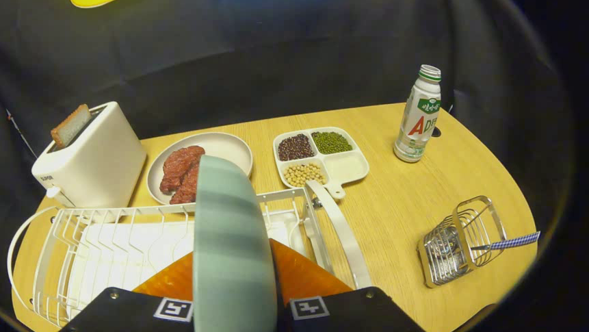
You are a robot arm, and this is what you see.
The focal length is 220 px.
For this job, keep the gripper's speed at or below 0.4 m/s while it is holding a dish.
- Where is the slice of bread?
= The bread is in the slot of the white toaster.
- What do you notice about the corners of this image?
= They are dark, especially on the right
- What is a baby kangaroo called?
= A joey
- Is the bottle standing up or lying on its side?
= The bottle is standing upright.
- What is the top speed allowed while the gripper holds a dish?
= 0.4 m/s
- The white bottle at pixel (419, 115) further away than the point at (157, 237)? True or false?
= True.
